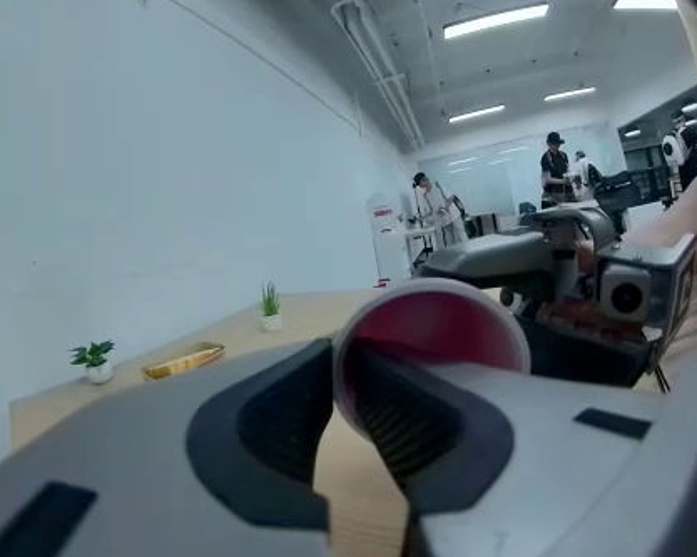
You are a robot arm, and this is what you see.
depth of pixel (427, 81)
Report lengths in cm. Leave out the unit. Answer: 379
depth of pixel (167, 219)
Report lengths in cm. Leave out the unit. Answer: 71
depth of pixel (152, 221)
Report lengths in cm. Leave out the unit. Answer: 66
depth of pixel (552, 69)
Report lengths in cm. Leave out the unit. Answer: 327
depth of pixel (368, 214)
Report lengths in cm. Leave out the unit. Answer: 272
depth of pixel (535, 79)
Report lengths in cm. Leave out the unit. Answer: 373
I need to know if pixel (315, 9) is closer than 400 centimetres to the camera. Answer: Yes.
Determine the distance from pixel (427, 81) to pixel (167, 219). Report lengths in cm. Leave out the unit. Answer: 517
